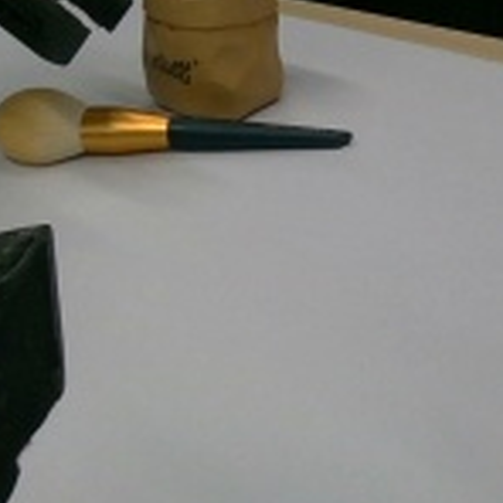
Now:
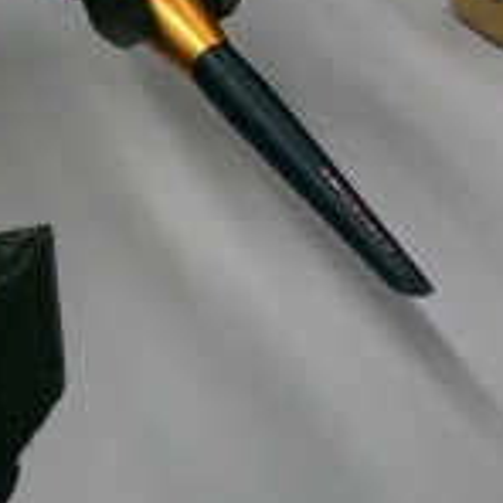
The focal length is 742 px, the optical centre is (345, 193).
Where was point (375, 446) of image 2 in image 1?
[134, 461]
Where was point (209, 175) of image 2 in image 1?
out of view
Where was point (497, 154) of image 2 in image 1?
[214, 202]
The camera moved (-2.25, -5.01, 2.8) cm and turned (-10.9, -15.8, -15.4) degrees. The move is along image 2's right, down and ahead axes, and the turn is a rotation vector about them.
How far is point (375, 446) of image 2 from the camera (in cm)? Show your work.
In image 1: (134, 461)
Lens distortion: small
With the camera's turn undone = (134, 461) rotated by (10.9, 15.8, 15.4) degrees = (307, 269)
Disparity in y = 269 - 446 = -177 px
Pixels from centre = 269 - 193 = 76 px
Depth = (focal length × move down - pixels from centre × move ahead) / disparity = (742 × (-5.01) - 76 × 2.8) / (-177) = (-3717.42 - 212.8) / (-177) = -3930.22 / (-177) = 22.2 cm
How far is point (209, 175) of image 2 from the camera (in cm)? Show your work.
In image 1: out of view, so can't triangulate
Depth by eye ≈ 31.6 cm
